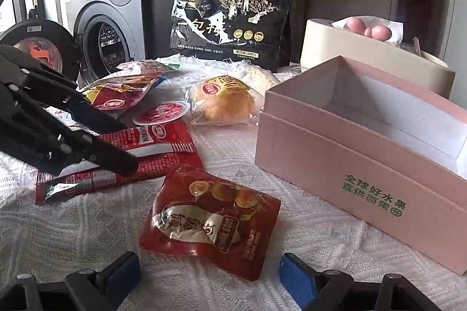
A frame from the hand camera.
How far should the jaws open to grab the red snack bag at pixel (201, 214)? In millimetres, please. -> 72 millimetres
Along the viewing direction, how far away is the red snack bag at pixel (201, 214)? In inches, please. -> 6.3 inches
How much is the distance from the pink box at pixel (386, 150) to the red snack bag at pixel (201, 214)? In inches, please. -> 4.7 inches
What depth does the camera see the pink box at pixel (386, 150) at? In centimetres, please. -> 14.4 centimetres
